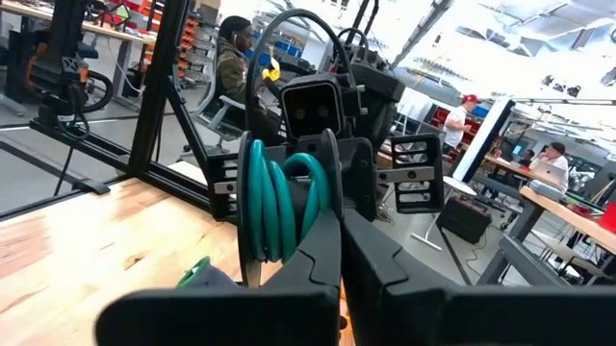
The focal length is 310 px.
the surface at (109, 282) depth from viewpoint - 1.3 ft.
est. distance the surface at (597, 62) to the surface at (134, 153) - 19.2 ft.
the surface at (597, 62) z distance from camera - 14.0 ft.
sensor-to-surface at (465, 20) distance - 15.0 ft.
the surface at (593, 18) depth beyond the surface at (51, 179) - 6.5 ft.
